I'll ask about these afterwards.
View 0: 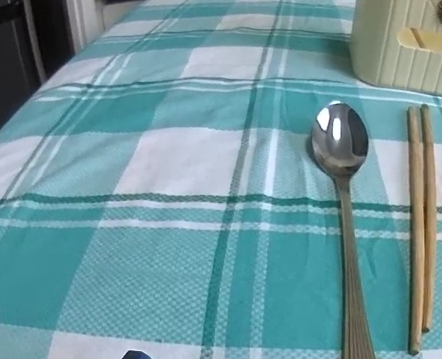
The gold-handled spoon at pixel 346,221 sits 20.5 cm from the camera.
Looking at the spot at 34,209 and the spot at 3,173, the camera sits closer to the spot at 34,209.
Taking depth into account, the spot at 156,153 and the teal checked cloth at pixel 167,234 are 8.2 cm apart.
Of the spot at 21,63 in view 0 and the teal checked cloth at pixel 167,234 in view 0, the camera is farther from the spot at 21,63 in view 0.
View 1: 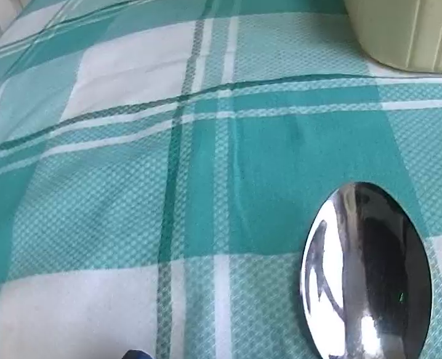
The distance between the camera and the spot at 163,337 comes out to 11.6 cm.
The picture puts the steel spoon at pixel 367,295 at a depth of 10.2 cm.
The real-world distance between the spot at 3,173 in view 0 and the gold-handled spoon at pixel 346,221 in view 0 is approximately 26.8 cm.
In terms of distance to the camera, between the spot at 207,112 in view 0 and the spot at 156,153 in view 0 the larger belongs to the spot at 207,112 in view 0.
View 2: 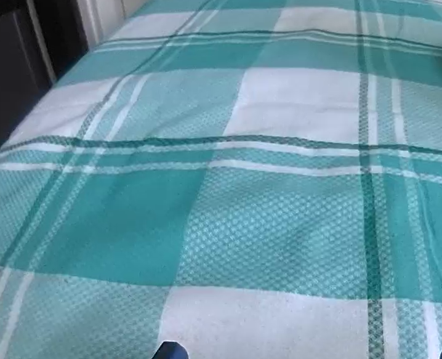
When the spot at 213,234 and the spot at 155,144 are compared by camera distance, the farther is the spot at 155,144.
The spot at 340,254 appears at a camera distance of 14.8 cm.
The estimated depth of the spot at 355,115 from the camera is 21.9 cm.
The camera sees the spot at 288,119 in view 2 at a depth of 22.2 cm.
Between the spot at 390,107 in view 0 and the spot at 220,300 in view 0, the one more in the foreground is the spot at 220,300 in view 0.
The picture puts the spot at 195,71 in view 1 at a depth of 20.9 cm.
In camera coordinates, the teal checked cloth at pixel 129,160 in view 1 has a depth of 17.2 cm.
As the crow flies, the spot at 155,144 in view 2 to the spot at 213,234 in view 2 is 8.0 cm.
